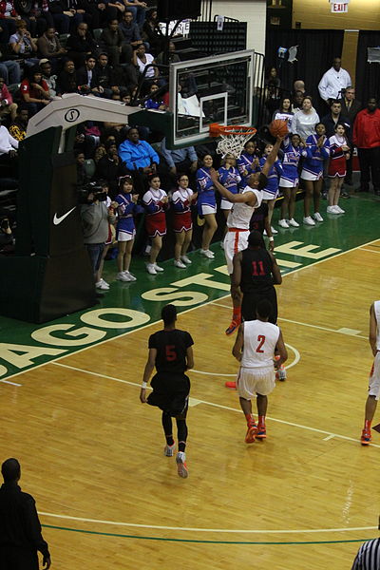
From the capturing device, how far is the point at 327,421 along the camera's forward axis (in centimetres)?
1291

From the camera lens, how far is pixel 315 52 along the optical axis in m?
26.4

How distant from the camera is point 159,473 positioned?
11.6 meters

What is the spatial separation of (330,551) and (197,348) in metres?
5.56

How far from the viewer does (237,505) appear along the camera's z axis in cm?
1088

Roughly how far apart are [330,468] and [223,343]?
4052mm

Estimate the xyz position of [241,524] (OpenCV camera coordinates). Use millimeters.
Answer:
(466, 2159, 10492)

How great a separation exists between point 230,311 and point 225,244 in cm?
187

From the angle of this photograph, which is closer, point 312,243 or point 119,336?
point 119,336

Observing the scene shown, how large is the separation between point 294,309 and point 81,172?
369cm

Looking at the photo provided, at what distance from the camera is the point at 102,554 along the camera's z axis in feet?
32.6

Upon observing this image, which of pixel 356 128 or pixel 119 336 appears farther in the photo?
pixel 356 128

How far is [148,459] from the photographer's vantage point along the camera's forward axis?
11.9m

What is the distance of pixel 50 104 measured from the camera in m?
15.8

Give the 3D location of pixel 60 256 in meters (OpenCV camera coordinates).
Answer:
(-1.81, -0.39, 16.28)

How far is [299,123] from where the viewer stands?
874 inches

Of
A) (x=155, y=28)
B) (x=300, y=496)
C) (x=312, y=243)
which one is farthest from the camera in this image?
(x=155, y=28)

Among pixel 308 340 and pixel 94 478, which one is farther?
pixel 308 340

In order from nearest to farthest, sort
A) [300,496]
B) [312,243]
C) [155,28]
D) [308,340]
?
[300,496]
[308,340]
[312,243]
[155,28]

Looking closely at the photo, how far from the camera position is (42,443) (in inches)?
483

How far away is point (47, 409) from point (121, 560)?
11.9 feet

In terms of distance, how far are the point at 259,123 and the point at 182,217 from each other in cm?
534

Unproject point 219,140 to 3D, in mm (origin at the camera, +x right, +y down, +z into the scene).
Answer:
(450, -2177, 17516)
